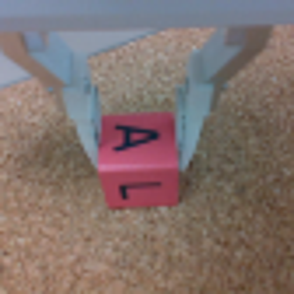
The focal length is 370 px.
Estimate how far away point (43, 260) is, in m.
0.172
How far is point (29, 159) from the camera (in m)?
0.211
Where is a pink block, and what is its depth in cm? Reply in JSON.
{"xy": [138, 166], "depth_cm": 16.9}
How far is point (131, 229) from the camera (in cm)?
17.9
